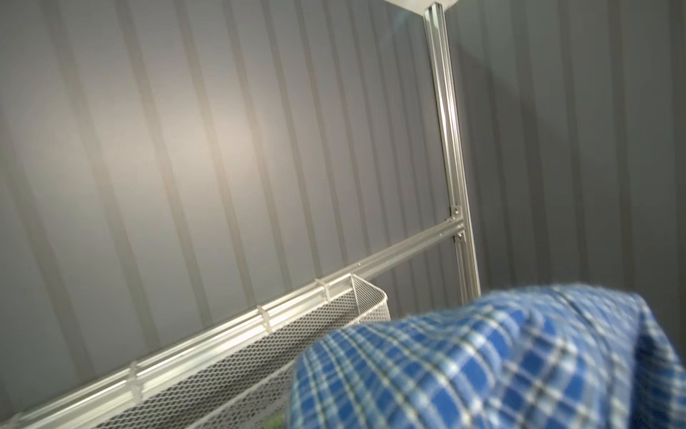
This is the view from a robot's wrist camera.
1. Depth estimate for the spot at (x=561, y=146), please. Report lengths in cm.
~45.0 centimetres.
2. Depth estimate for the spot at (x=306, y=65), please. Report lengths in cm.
~38.5 centimetres.
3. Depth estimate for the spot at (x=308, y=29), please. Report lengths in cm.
~38.8 centimetres.
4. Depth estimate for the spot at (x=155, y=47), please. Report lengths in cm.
~27.6 centimetres.
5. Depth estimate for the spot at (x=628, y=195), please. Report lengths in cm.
~39.7 centimetres.
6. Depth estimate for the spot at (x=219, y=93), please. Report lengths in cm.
~31.4 centimetres.
